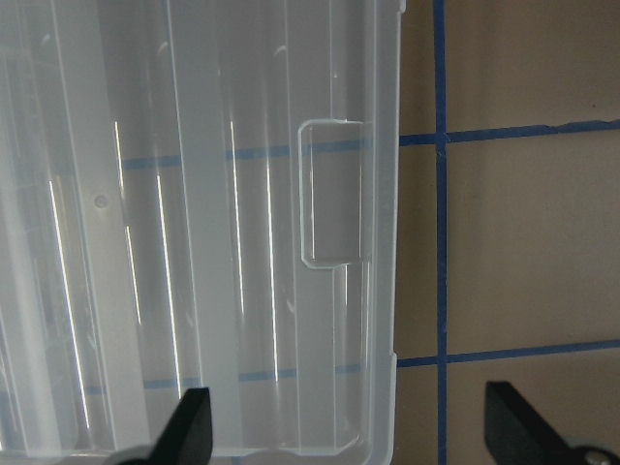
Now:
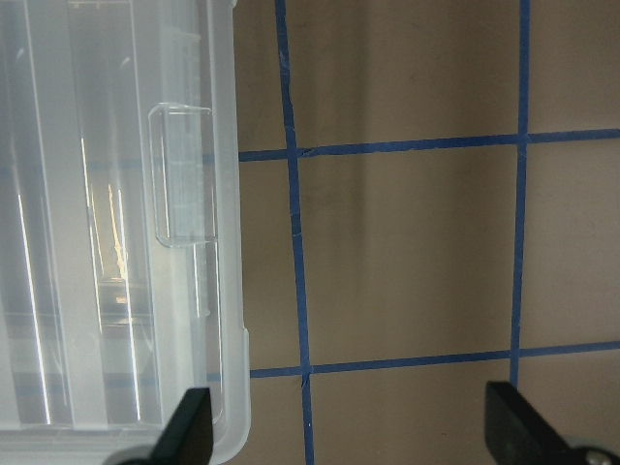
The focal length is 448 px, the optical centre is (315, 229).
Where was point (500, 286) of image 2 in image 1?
[424, 291]
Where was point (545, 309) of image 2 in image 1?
[473, 314]
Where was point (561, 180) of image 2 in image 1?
[485, 181]
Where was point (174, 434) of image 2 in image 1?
on the gripper
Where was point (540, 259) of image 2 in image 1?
[465, 263]
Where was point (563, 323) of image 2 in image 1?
[493, 328]
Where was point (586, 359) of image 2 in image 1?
[519, 365]
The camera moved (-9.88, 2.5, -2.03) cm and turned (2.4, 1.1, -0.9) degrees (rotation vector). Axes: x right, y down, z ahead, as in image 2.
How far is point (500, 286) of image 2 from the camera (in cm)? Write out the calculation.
Match in image 1: (424, 291)
Lens distortion: small
Corrected for the turn = (424, 291) rotated by (-2.4, -1.1, 0.9) degrees = (415, 312)
Parallax in x = 415 − 500 = -85 px
Pixels from centre = 415 − 315 = 100 px
Depth = (focal length × move right − pixels from centre × move ahead) ÷ parallax = (448 × (-9.88) − 100 × (-2.03)) ÷ (-85) = (-4426.24 − (-203)) ÷ (-85) = -4223.24 ÷ (-85) = 49.7 cm
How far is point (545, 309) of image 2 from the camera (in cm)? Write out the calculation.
Match in image 1: (473, 314)
Lens distortion: small
Corrected for the turn = (473, 314) rotated by (-2.4, -1.1, 0.9) degrees = (463, 335)
Parallax in x = 463 − 545 = -82 px
Pixels from centre = 463 − 315 = 148 px
Depth = (focal length × move right − pixels from centre × move ahead) ÷ parallax = (448 × (-9.88) − 148 × (-2.03)) ÷ (-82) = (-4426.24 − (-300.44)) ÷ (-82) = -4125.8 ÷ (-82) = 50.3 cm
